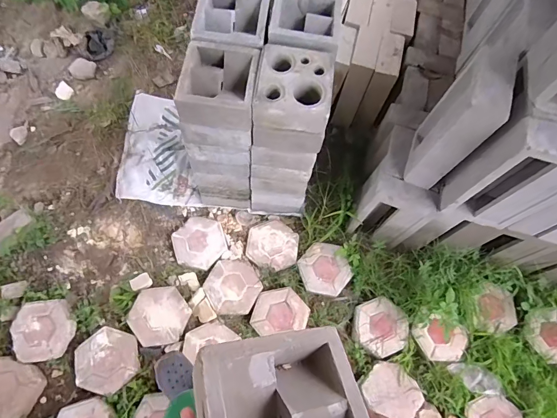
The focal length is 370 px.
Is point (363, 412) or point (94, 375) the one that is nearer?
point (363, 412)

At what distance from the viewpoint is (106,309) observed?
4.408 feet

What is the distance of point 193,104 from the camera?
0.937 metres

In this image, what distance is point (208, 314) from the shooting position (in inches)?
53.46

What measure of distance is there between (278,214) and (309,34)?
72.6 cm

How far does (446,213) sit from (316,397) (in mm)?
844

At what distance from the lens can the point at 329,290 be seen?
1402mm

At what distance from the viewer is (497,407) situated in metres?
1.285

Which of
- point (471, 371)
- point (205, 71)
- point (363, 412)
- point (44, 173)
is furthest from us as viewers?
point (44, 173)

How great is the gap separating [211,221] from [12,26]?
1454mm

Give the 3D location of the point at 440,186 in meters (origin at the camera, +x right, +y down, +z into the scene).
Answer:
(0.518, -0.071, 1.185)

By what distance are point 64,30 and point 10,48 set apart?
31.7 cm

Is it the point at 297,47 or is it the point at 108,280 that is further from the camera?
the point at 108,280

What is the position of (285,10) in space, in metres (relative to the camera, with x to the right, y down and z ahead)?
(0.021, -0.574, 1.074)

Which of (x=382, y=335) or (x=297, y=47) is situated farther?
(x=382, y=335)

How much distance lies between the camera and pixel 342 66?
1387mm

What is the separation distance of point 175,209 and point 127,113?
1.622 ft

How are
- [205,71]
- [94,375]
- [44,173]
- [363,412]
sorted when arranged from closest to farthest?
[363,412] < [205,71] < [94,375] < [44,173]

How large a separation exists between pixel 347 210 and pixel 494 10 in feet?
2.607

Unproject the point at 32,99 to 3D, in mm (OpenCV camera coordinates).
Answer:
(-1135, -502, 1707)

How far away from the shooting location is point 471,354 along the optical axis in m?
1.358

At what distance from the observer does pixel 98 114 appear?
1630 millimetres

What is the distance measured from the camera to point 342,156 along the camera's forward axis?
4.745 feet
